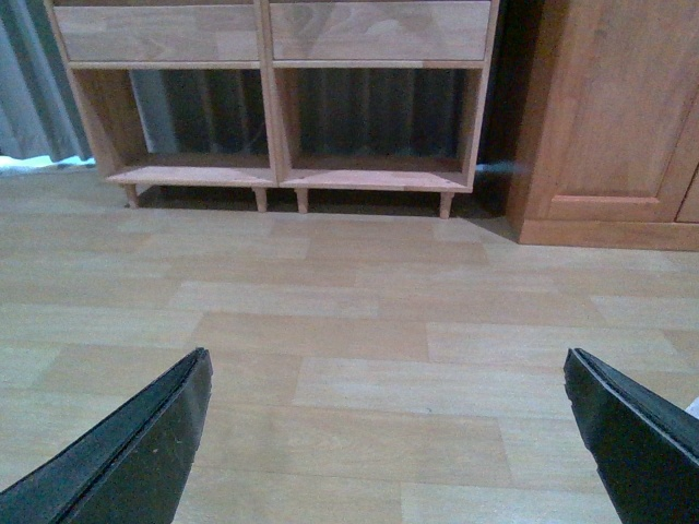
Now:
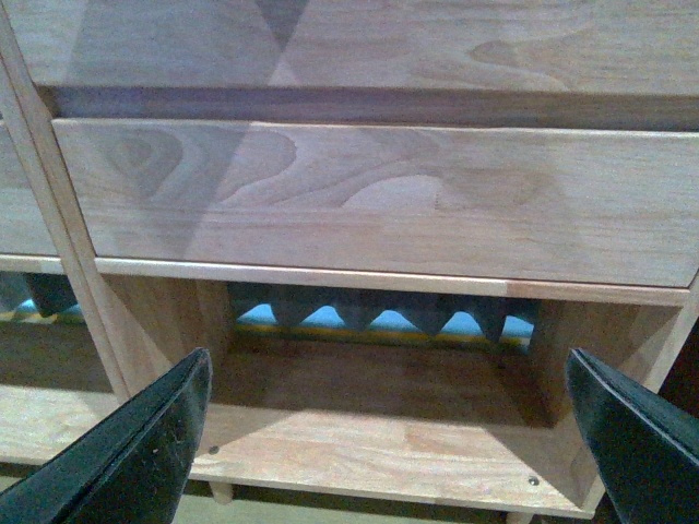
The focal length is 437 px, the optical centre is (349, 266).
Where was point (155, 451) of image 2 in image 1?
on the gripper
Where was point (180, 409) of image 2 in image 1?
on the gripper
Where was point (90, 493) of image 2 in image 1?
on the gripper
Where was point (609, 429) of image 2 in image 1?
on the gripper
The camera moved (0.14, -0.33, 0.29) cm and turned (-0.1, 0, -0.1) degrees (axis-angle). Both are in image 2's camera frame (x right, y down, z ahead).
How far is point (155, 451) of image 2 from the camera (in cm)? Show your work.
Match in image 1: it moves with the camera, so can't triangulate
Estimated depth ≈ 7.7 cm
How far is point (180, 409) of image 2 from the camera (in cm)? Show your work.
Match in image 1: it moves with the camera, so can't triangulate
Estimated depth ≈ 8.4 cm
